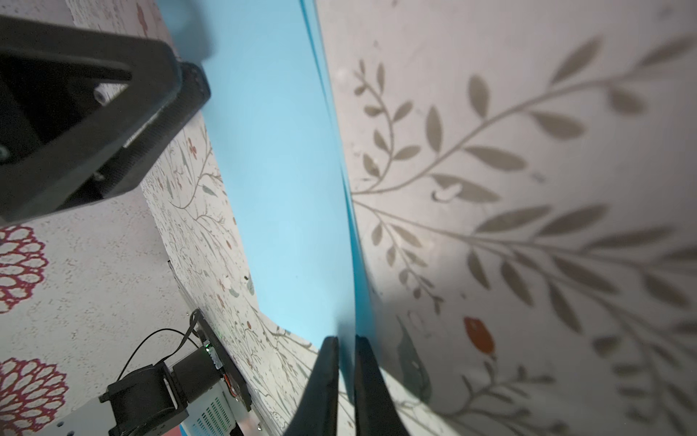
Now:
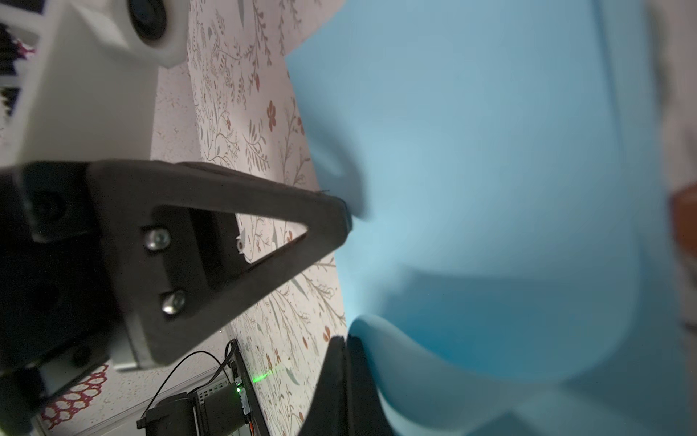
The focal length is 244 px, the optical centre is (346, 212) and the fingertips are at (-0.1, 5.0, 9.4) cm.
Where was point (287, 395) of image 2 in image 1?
[237, 317]
